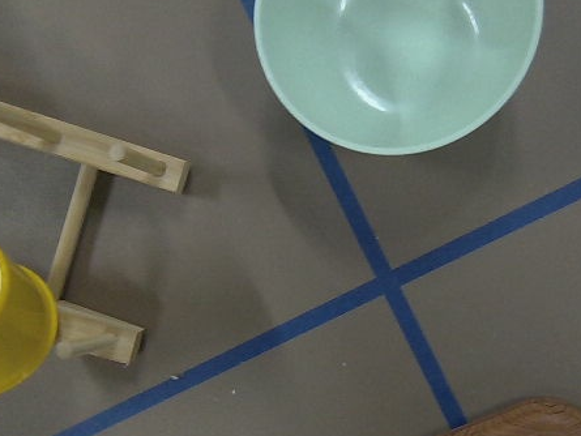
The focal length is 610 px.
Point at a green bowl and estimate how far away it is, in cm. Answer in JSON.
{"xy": [397, 38], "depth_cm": 32.9}
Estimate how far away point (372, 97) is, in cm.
32.9
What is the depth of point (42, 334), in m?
0.318
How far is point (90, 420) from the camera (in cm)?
36.1
